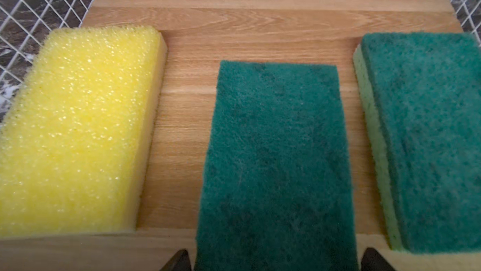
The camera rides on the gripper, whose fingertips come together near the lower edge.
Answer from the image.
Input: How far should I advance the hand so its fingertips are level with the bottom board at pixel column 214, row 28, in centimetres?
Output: 12.9
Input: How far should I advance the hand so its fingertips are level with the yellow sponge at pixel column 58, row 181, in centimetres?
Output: 2.4
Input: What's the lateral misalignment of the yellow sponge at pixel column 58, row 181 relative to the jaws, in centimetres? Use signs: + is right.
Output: -10.0
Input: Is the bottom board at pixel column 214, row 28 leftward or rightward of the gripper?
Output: left
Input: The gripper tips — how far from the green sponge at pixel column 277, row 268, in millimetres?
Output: 3
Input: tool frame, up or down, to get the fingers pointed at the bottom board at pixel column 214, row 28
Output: up
